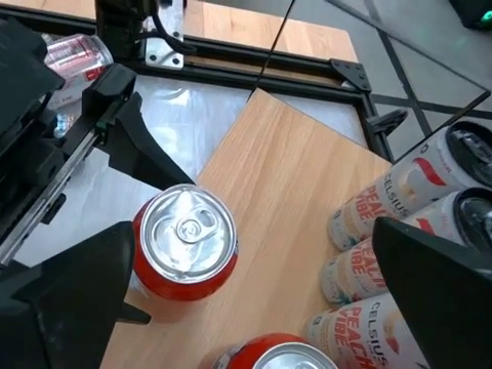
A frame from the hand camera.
How deep is the red Fanta can relative to the fingertips, in the gripper's pointing direction? Answer: To be level with the red Fanta can, the gripper must still advance 2.3 inches.
does the gripper's pointing line pass within 1 inch of the red Fanta can Answer: No.
